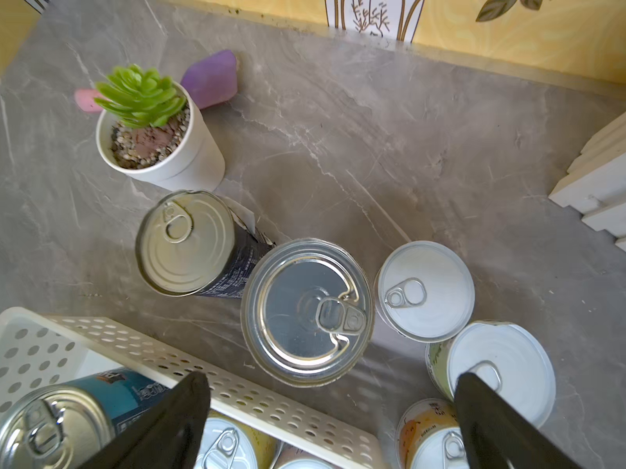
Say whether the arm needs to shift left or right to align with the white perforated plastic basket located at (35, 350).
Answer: left
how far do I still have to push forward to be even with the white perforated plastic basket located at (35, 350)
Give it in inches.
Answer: 4.1
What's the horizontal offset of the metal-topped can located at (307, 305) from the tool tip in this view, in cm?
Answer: left 1.4
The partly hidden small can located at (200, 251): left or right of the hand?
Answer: left
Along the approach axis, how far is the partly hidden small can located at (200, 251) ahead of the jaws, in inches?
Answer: 4.0
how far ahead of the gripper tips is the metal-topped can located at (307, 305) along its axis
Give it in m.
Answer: 0.074
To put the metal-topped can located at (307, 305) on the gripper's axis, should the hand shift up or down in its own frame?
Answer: down
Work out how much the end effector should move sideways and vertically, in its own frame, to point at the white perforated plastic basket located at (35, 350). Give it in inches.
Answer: left 10.4, down 4.1
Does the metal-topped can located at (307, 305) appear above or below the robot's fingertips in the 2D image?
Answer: above
